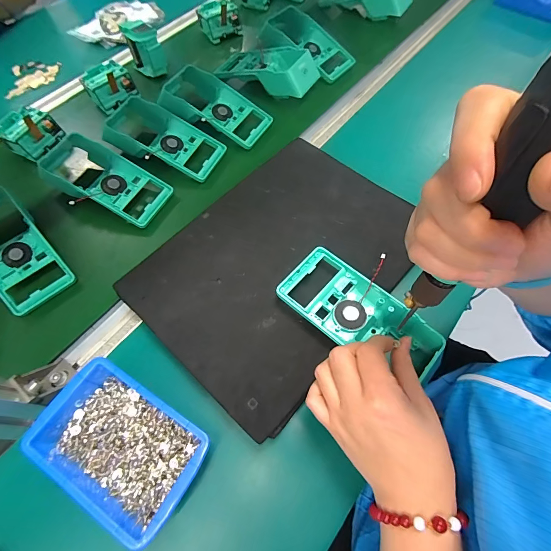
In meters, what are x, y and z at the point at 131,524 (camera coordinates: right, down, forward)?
(-0.122, 0.212, 0.256)

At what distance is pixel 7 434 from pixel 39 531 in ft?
0.321

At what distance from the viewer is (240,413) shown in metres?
0.306

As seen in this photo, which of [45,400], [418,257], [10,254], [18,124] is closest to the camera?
[418,257]

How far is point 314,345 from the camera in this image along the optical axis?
0.336 meters

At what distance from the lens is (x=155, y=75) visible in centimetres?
62.1

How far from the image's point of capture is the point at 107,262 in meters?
0.425

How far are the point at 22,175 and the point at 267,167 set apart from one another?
422 millimetres

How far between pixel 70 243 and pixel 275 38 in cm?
51.2

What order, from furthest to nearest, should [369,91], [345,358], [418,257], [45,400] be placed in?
[369,91], [45,400], [345,358], [418,257]

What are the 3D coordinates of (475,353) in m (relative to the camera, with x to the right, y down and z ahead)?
(0.316, 0.125, 0.500)

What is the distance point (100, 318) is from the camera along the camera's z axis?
39.3 cm

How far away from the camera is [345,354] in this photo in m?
0.264

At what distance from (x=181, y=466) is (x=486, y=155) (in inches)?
12.74

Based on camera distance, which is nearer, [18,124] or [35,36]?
[18,124]

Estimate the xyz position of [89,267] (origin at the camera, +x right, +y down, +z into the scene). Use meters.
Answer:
(-0.249, -0.010, 0.420)

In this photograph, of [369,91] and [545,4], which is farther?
[545,4]

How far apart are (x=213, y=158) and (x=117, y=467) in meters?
0.426

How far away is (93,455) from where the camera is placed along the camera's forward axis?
292 millimetres

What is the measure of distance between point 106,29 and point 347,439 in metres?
0.867

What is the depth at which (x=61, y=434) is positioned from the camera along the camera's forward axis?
11.79 inches

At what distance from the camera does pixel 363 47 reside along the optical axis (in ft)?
2.505

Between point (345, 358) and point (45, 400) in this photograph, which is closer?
point (345, 358)
